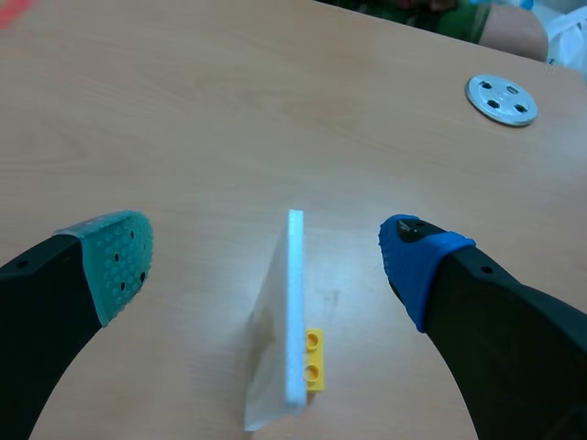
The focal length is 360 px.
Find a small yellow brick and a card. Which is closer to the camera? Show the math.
Small yellow brick: at (313, 358), depth ~ 19.8 cm
Card: at (280, 330), depth ~ 11.2 cm
Comparison: 11.2 < 19.8
Answer: card
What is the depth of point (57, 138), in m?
0.26
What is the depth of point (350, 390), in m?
0.21
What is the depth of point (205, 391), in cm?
19.4
